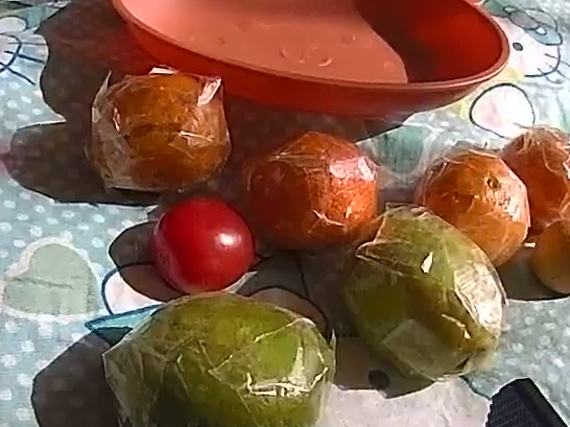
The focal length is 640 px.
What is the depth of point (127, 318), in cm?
17.6
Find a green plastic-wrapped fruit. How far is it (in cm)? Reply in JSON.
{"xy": [220, 383], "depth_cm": 13.7}
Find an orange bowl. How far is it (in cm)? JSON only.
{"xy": [313, 29], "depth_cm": 27.0}
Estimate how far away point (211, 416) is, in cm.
13.6
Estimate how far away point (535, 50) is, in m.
0.274
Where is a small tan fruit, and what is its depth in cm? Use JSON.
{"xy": [568, 260], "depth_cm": 18.9}
